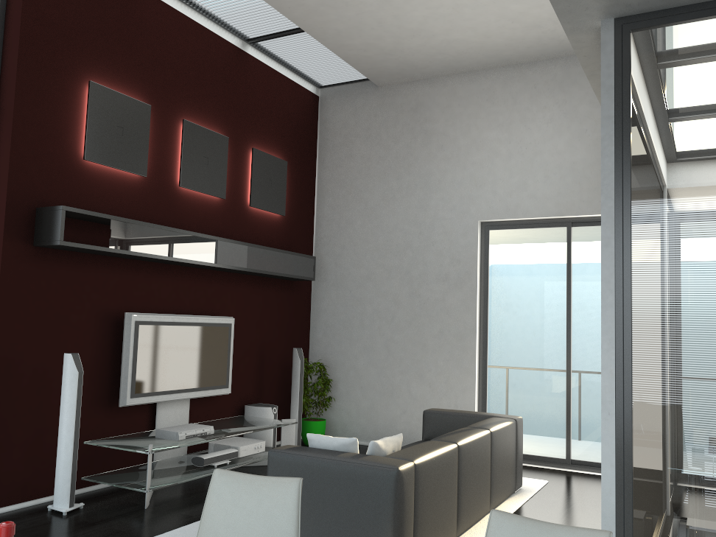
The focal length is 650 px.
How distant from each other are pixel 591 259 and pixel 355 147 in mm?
3267

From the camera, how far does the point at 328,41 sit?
7.08 m

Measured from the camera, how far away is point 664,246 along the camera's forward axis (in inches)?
96.0

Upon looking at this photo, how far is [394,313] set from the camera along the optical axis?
26.1 feet

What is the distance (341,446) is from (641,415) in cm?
212

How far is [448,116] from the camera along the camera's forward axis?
25.8 feet

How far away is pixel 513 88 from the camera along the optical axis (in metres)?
7.50

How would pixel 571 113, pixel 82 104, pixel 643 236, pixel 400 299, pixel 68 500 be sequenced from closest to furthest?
pixel 643 236
pixel 68 500
pixel 82 104
pixel 571 113
pixel 400 299

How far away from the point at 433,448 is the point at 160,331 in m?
2.93

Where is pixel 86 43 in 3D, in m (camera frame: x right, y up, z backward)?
(-2.29, 1.90, -5.53)

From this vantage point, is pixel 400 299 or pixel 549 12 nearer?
pixel 549 12

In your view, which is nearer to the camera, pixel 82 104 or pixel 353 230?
pixel 82 104

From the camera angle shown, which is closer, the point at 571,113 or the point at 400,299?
the point at 571,113

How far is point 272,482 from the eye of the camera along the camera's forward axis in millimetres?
2068

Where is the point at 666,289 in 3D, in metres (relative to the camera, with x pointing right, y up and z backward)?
(1.15, -0.08, -2.42)

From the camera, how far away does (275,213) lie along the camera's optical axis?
307 inches

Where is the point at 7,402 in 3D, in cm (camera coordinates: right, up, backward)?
(-260, -100, -488)

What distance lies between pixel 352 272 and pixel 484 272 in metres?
1.70

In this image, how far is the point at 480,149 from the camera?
7622 mm

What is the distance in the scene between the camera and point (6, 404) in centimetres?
487

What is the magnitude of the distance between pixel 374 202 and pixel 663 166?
5864mm

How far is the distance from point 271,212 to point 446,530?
4.50 meters

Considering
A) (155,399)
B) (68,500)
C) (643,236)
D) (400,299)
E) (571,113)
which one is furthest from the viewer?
(400,299)
